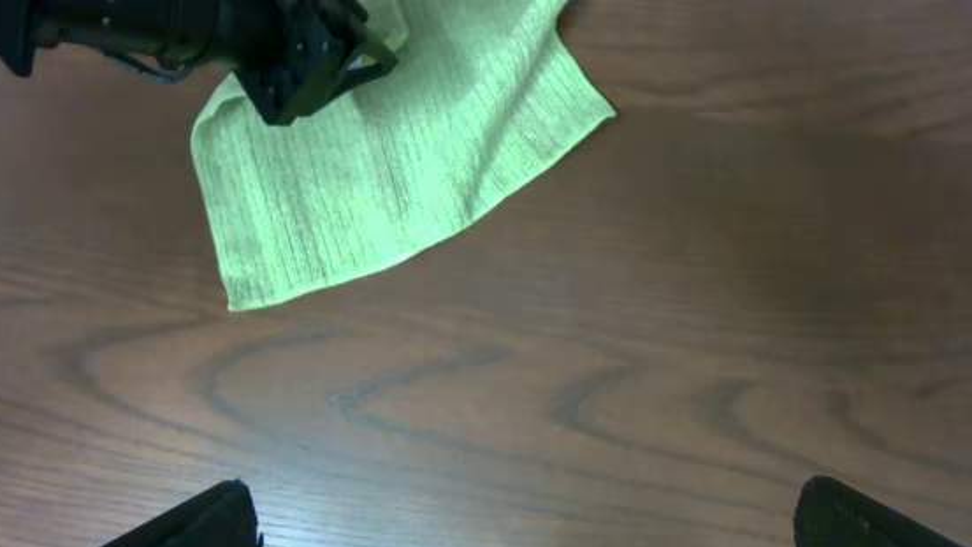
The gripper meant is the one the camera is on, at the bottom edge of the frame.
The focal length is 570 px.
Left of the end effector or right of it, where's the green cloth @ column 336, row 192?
left
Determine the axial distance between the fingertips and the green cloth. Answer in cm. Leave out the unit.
31.9
